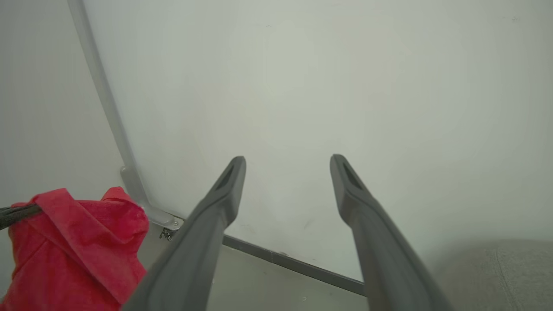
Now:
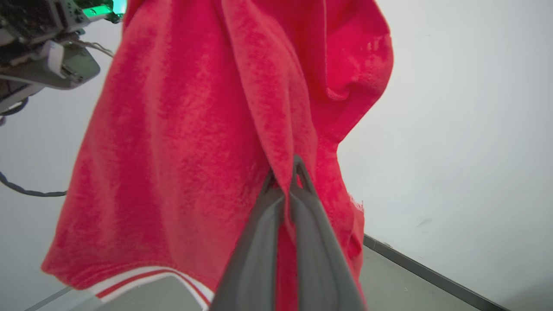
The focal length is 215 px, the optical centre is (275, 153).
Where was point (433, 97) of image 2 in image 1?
[273, 74]
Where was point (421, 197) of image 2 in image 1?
[286, 180]
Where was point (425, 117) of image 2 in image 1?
[271, 97]
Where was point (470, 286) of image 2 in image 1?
[342, 257]
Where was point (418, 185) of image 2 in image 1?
[280, 169]
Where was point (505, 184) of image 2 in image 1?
[348, 155]
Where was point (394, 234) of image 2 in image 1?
[272, 223]
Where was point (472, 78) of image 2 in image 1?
[302, 50]
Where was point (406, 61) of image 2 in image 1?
[242, 35]
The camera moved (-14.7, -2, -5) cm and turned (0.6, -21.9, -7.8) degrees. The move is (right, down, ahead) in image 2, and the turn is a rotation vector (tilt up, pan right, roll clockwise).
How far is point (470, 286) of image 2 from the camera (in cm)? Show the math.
Same point in image 1: (342, 257)
Lens distortion: too large to triangulate
Estimated depth ≈ 46.9 cm
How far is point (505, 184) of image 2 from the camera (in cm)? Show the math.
Same point in image 1: (348, 155)
Lens distortion: too large to triangulate
Estimated depth ≈ 36.9 cm
